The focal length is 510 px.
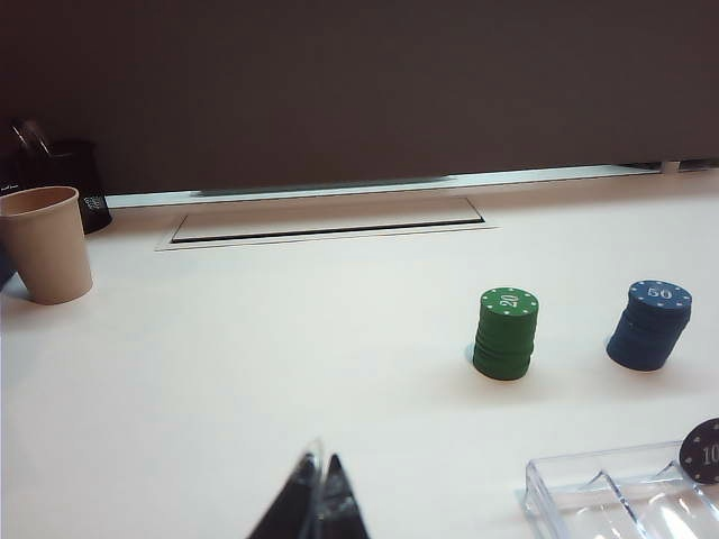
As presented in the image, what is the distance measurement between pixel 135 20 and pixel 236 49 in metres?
0.113

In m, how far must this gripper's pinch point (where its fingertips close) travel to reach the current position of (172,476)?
0.235

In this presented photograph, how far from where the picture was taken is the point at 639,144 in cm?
71.4

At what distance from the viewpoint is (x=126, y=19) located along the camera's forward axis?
0.577m

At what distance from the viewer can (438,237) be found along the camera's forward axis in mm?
576

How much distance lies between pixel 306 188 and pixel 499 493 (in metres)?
0.535

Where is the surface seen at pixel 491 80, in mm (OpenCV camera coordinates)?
(156, -243, 651)

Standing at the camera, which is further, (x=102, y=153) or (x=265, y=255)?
(x=102, y=153)

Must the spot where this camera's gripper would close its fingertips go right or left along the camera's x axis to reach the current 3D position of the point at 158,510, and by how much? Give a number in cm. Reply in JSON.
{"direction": "left", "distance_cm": 10.2}

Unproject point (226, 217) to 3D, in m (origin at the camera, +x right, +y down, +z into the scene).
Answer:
(-0.183, -0.069, 0.655)

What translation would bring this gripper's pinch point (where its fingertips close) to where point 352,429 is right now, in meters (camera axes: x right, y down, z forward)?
(-0.001, 0.061, 0.224)

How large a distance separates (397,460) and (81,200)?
50.9 cm

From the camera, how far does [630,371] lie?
1.177ft

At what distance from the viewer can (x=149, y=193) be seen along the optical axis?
681 millimetres

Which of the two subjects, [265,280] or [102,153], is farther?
[102,153]

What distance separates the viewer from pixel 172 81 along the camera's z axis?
61.4 centimetres

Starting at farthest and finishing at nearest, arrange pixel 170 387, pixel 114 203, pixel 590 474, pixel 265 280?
pixel 114 203
pixel 265 280
pixel 170 387
pixel 590 474

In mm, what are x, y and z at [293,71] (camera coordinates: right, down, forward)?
(-92, -243, 622)

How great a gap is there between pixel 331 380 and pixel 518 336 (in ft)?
0.433

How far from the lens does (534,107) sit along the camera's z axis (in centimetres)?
67.4

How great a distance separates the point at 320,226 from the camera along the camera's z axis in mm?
620

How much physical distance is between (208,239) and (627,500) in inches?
19.07

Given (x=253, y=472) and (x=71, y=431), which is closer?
(x=253, y=472)

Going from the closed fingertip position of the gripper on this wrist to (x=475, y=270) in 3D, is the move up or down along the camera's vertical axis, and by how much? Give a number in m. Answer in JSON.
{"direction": "up", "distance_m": 0.039}

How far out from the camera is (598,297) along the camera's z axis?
1.478 feet

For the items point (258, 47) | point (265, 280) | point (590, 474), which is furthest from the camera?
point (258, 47)

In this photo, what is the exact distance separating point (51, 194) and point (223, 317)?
205 millimetres
